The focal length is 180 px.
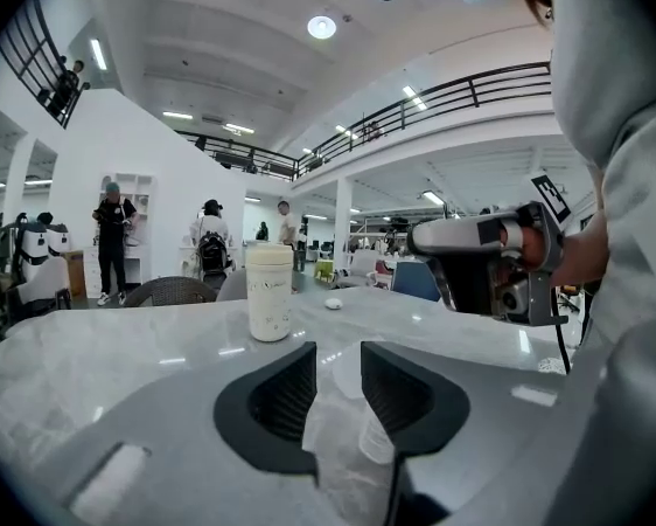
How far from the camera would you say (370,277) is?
2474 millimetres

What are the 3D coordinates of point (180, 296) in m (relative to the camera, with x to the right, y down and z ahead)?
(-0.888, 0.206, 0.886)

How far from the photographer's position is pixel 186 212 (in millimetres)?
2498

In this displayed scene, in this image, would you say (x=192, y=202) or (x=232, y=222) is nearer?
(x=192, y=202)

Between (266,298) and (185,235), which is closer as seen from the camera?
(266,298)

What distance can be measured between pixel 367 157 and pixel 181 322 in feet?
11.688

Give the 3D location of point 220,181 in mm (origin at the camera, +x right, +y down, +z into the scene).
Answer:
(-2054, -1513, 2866)

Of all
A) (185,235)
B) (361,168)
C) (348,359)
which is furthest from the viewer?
(361,168)

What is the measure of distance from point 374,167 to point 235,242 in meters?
2.983

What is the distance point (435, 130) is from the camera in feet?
6.126

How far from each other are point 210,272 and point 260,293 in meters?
1.993

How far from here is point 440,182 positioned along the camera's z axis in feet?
10.690

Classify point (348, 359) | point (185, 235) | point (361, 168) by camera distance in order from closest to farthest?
point (348, 359)
point (185, 235)
point (361, 168)

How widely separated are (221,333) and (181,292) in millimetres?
874

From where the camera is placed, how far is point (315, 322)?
16.48 inches

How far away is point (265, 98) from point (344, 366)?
748.1 cm

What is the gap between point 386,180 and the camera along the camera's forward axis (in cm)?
397.7

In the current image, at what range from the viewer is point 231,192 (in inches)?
120.74

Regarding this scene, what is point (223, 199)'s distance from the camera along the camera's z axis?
2.968m

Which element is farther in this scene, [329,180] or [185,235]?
[329,180]

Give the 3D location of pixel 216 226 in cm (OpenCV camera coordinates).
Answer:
(-139.8, -45.0, 198.4)

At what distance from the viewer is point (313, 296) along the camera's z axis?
0.621 meters

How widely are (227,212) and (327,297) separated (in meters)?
3.282
